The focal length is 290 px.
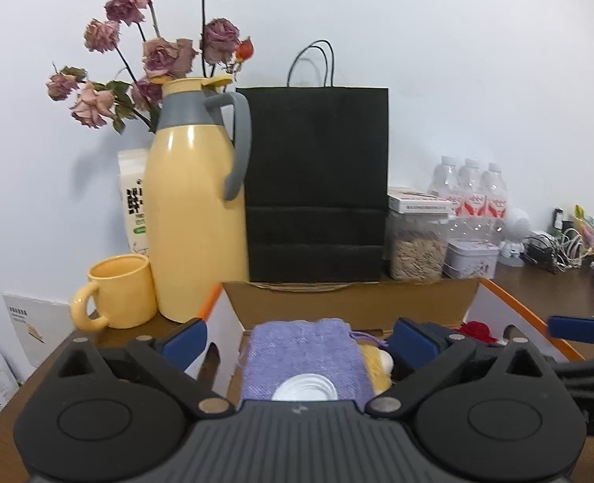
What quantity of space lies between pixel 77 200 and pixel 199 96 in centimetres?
50.0

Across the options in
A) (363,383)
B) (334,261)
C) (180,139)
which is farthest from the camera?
(334,261)

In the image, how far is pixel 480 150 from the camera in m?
0.54

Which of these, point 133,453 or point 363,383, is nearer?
point 133,453

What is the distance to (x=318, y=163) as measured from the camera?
45.2 cm

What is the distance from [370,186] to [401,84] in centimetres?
25.6

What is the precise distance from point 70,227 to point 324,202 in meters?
0.64

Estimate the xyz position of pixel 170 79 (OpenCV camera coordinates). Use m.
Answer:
(-0.173, -0.220, 0.328)

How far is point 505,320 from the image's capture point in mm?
257

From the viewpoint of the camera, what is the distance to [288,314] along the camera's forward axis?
1.079 ft

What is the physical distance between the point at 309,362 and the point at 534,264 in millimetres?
659

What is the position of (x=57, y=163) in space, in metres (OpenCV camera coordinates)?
(-0.610, -0.203, 0.542)

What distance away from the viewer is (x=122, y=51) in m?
0.47

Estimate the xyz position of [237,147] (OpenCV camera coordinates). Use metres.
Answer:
(-0.065, -0.102, 0.301)

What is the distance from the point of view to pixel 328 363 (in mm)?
198

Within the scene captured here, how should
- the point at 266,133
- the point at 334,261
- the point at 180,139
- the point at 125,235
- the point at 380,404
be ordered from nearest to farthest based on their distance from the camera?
1. the point at 380,404
2. the point at 180,139
3. the point at 266,133
4. the point at 334,261
5. the point at 125,235

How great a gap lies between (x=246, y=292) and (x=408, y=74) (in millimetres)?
523

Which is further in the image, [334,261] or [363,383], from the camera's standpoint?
[334,261]

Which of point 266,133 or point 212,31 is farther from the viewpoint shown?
point 266,133

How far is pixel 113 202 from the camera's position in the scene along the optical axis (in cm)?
57.1

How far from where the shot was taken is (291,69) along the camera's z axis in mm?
495

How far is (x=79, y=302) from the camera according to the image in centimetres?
27.6

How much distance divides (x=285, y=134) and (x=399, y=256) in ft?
0.90
